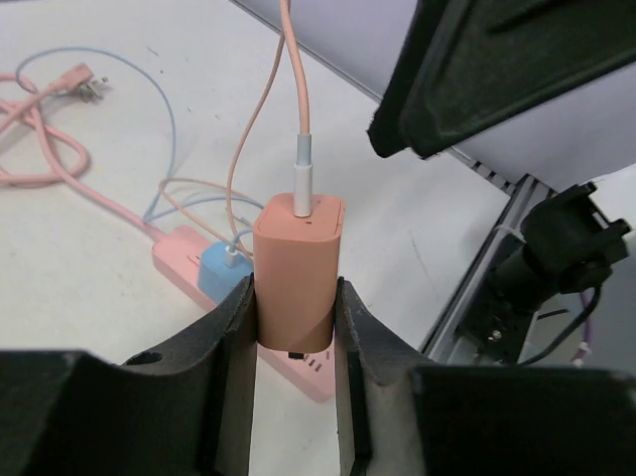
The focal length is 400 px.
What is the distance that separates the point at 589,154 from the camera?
0.607 m

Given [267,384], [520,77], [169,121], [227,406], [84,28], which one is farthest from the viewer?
[84,28]

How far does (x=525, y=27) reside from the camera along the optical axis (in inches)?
4.02

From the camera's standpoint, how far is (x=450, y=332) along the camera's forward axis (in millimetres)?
419

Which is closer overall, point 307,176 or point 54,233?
point 307,176

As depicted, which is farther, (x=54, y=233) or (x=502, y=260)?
(x=502, y=260)

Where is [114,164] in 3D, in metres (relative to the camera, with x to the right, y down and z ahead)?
(-0.218, -0.079, 0.420)

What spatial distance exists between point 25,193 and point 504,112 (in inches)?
16.40

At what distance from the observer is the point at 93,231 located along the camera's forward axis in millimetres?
364

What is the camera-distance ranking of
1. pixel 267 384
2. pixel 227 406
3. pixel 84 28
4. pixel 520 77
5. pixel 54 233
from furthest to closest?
pixel 84 28 → pixel 54 233 → pixel 267 384 → pixel 520 77 → pixel 227 406

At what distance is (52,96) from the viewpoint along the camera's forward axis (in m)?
0.452

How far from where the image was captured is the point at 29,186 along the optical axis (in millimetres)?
372

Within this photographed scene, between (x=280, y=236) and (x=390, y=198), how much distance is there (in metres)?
0.428

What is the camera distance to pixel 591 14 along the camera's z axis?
10.0cm

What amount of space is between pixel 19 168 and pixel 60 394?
0.447m

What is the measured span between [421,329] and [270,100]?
1.266 ft

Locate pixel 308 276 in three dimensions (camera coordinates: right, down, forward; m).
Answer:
(-0.003, 0.012, 0.120)

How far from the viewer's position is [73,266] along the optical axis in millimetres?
338

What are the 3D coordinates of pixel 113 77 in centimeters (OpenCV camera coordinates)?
(-26.4, -20.7, 50.4)

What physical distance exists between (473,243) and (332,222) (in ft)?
1.467

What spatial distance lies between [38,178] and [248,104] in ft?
0.932

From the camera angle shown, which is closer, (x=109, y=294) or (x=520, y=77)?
(x=520, y=77)

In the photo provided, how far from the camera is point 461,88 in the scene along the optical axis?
0.352 feet
